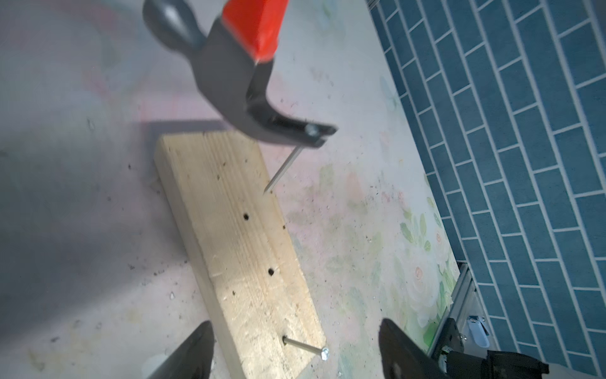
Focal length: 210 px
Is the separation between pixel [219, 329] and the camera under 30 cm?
yes
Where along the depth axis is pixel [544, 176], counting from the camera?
44.2 cm
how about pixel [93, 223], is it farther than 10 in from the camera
no
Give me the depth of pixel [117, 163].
16.2 cm
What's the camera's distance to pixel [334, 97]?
36.3 cm
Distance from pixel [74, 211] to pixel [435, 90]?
68.6 cm
